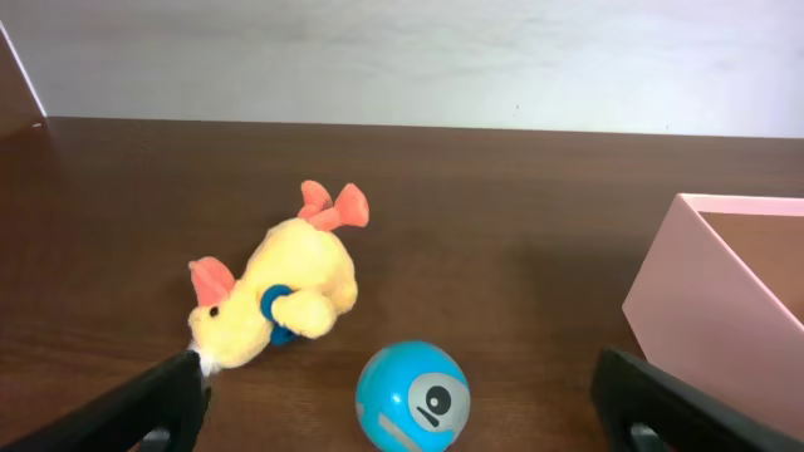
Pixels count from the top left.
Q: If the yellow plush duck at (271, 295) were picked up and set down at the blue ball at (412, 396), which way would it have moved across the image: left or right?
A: Right
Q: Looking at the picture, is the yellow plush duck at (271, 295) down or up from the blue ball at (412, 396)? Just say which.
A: Up
